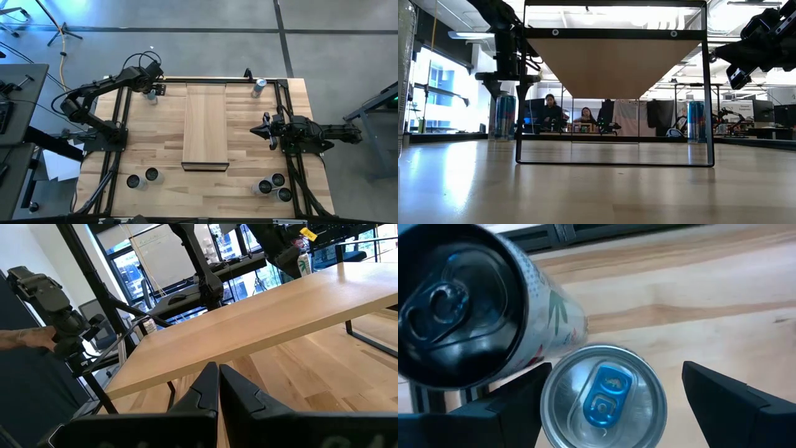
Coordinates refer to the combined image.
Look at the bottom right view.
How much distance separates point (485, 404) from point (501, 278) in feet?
0.131

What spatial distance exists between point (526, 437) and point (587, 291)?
0.535 feet

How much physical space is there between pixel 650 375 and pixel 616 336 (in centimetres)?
12.4

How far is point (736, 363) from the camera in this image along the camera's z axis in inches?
8.13

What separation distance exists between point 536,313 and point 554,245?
0.163 m

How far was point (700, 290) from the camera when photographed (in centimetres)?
20.7

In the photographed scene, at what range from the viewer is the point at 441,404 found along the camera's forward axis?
0.723 ft

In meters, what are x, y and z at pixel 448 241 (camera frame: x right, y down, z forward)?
(-0.049, -0.032, 0.066)

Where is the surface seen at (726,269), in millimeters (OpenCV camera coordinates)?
(131, -71, 205)

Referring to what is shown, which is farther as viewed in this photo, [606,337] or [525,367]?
[606,337]

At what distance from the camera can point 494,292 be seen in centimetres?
6.4

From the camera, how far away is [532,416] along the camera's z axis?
0.262 feet

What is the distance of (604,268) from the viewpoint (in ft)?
0.692

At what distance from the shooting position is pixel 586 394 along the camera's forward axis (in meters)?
0.090

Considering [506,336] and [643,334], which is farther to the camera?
[643,334]

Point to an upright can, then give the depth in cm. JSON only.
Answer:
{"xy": [603, 403], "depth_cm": 8.8}

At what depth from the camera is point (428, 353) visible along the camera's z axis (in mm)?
66
